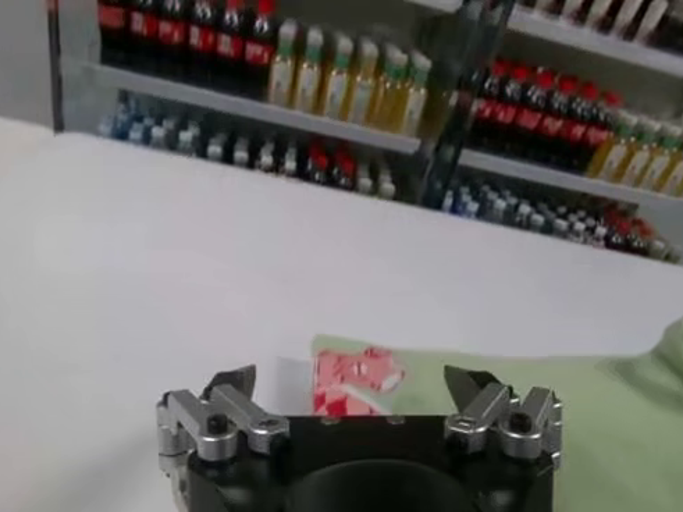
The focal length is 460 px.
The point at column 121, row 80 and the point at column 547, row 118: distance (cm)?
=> About 113.9 cm.
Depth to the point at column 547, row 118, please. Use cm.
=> The point at column 547, row 118 sits about 129.9 cm away.
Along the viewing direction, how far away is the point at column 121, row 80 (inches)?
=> It's about 44.7 in away.
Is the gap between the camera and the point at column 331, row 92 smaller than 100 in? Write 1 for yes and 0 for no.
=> 1
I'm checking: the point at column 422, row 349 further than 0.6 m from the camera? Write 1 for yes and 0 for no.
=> 0
